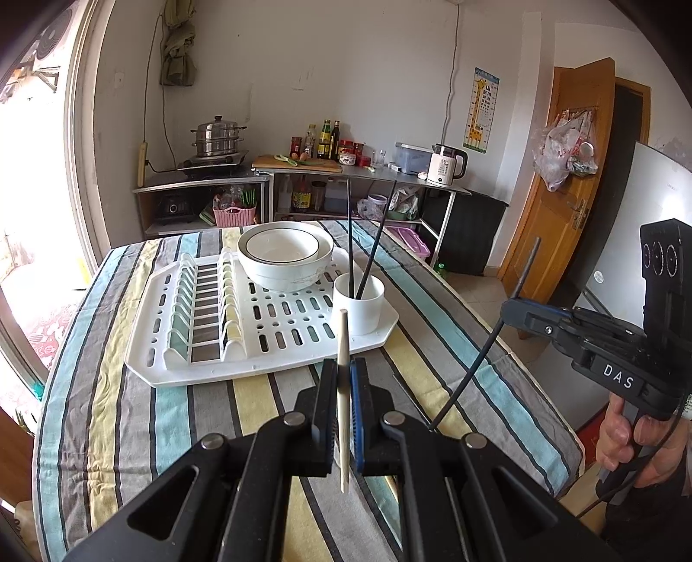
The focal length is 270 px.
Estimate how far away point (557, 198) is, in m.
1.22
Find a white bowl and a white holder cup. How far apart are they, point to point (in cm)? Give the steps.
White bowl: at (299, 274), depth ≈ 37.0 cm
White holder cup: at (363, 313), depth ≈ 33.8 cm
Offset across the image ≈ 10.2 cm
Depth offset = 37.0 - 33.8 = 3.2 cm
Straight-line distance = √(offset across the image² + depth offset²) = √(10.2² + 3.2²) = 10.7 cm
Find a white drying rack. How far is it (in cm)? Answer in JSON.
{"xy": [205, 324], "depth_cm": 34.2}
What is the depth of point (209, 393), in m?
0.27
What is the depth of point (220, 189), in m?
1.24
